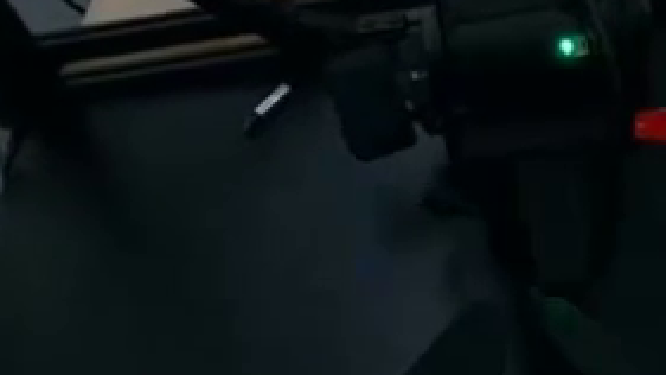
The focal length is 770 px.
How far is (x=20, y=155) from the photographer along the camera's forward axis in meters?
0.599

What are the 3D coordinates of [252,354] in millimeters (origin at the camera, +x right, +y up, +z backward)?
(-42, -92, -430)

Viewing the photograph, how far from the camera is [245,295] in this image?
457mm

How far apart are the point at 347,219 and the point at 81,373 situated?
6.82 inches

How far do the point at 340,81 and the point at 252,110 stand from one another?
0.139m

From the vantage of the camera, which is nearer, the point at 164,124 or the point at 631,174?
the point at 631,174

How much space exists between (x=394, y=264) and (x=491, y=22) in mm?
218

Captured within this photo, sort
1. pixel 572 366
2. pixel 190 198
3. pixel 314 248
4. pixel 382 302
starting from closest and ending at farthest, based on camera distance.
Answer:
pixel 572 366 < pixel 382 302 < pixel 314 248 < pixel 190 198

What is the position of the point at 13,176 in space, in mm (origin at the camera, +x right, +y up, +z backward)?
(-226, 7, -586)

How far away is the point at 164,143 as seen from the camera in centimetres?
56.5

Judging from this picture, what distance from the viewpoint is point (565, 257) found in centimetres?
30.9

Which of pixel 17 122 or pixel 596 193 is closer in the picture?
pixel 596 193

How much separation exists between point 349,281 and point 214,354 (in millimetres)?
84

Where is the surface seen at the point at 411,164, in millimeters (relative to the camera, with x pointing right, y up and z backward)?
(51, 14, -488)

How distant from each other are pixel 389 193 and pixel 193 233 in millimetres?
127

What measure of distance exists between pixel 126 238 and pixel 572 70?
34.2 cm

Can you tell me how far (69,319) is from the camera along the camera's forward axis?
482mm

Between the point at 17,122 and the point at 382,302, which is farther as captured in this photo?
the point at 17,122

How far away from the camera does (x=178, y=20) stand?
2.079 feet

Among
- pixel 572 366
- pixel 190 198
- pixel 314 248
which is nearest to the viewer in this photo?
pixel 572 366

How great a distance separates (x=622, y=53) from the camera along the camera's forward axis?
9.99 inches

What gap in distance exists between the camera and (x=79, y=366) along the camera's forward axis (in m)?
0.458

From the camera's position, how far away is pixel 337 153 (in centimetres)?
51.2
